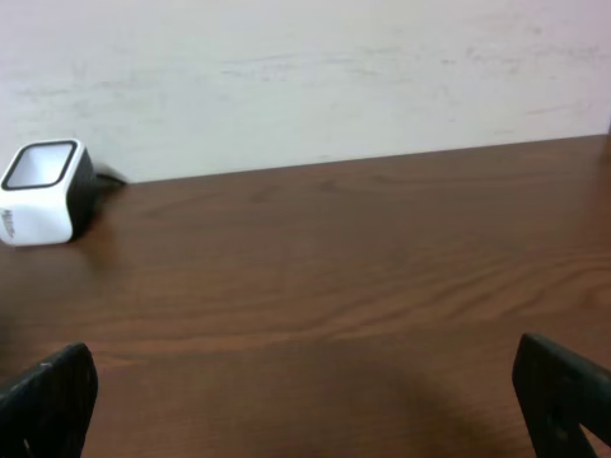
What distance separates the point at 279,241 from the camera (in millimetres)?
441

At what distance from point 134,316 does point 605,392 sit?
1.149 ft

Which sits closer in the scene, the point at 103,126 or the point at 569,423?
the point at 569,423

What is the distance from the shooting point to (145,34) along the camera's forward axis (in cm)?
50.8

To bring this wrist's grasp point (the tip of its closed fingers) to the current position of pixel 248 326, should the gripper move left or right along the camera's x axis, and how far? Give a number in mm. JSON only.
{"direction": "left", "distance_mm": 44}

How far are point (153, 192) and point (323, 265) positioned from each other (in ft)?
0.960

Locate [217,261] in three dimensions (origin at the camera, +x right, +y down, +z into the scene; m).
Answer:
(-0.089, 0.033, 0.416)

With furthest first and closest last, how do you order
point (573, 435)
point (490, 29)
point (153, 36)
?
point (490, 29) > point (153, 36) > point (573, 435)

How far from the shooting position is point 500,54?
572 mm

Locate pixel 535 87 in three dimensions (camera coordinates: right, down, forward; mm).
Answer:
(333, -206, 601)

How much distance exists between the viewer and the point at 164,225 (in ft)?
1.584

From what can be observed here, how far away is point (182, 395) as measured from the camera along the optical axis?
0.282m

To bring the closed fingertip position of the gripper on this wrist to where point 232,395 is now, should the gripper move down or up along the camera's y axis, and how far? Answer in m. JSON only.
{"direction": "down", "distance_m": 0.079}

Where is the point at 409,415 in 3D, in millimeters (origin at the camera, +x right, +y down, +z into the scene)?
(65, 117, 260)

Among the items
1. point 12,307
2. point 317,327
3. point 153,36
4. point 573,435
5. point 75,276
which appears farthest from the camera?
point 153,36

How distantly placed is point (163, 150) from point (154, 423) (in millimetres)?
411

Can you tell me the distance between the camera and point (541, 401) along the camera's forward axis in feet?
0.284

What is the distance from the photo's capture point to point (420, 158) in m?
0.606

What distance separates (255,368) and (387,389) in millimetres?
94

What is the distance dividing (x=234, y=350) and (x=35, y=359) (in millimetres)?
159

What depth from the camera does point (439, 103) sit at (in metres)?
0.597

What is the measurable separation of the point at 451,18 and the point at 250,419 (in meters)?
0.537

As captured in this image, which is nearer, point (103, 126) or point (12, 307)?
point (12, 307)

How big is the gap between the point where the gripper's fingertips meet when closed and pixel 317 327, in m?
0.239

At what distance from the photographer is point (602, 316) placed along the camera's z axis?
1.062 ft

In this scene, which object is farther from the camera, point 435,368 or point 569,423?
point 435,368

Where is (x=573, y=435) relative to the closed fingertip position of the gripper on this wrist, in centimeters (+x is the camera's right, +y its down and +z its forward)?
(5.5, 0.7, -1.3)
